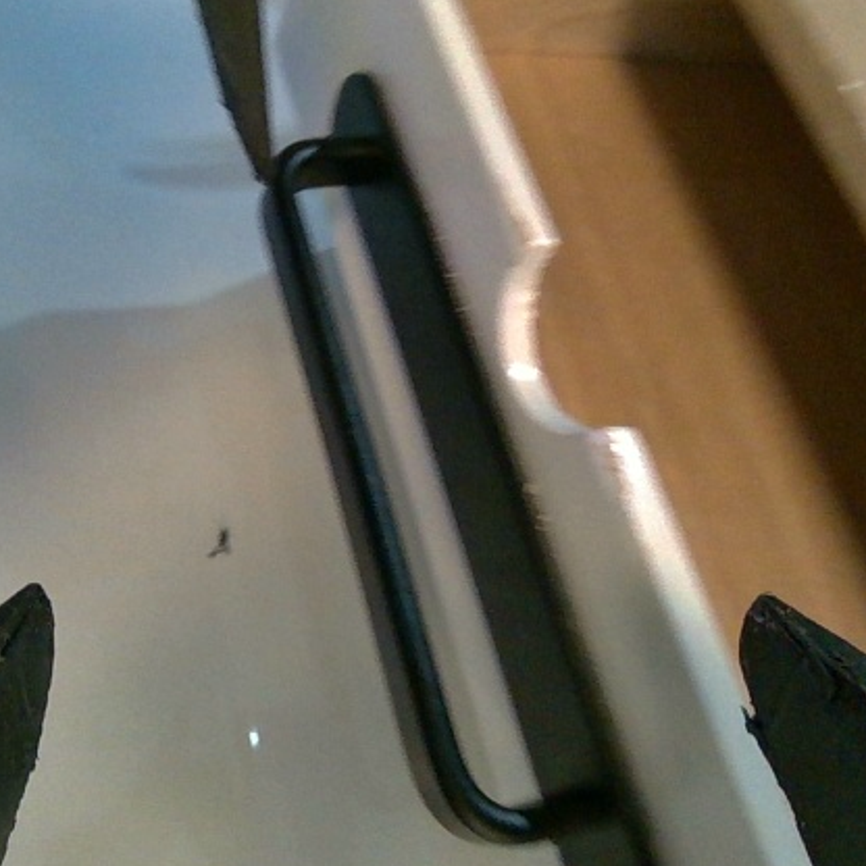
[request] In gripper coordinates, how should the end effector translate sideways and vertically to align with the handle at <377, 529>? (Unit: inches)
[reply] Move 0.1 in to the right and 1.2 in down.
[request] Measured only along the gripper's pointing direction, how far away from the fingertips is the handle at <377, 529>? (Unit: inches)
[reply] It's 2.4 in.
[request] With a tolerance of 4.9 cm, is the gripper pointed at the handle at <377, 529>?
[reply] yes
